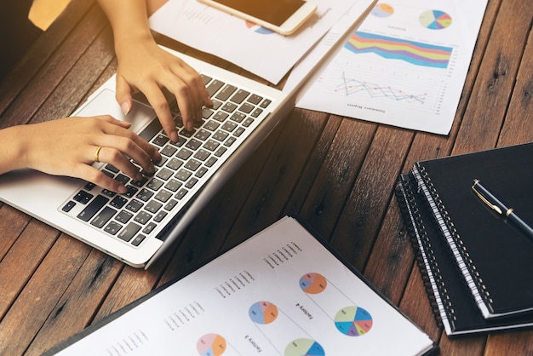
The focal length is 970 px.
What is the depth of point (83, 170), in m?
1.072
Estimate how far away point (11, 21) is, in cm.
129.2
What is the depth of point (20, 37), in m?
1.298
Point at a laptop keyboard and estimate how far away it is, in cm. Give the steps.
Position in the image: (172, 167)
Edge pixels: (97, 228), (260, 95)
Apparent size = √((260 - 97)² + (228 - 95)²) = 210 px
Physical size ≈ 23.8 cm
Distance = focal length · physical size / apparent size = 970 · 23.8 / 210 = 109.9 cm
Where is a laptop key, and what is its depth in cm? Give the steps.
Position in the image: (93, 208)
Edge pixels: (81, 219), (105, 197)
Apparent size = √((105 - 81)² + (219 - 197)²) = 33 px
Physical size ≈ 3.6 cm
Distance = focal length · physical size / apparent size = 970 · 3.6 / 33 = 105.8 cm
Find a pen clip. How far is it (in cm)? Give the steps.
Position in the image: (484, 198)
Edge pixels: (472, 185), (500, 214)
Apparent size = √((500 - 472)² + (214 - 185)²) = 40 px
Physical size ≈ 4.3 cm
Distance = focal length · physical size / apparent size = 970 · 4.3 / 40 = 104.3 cm
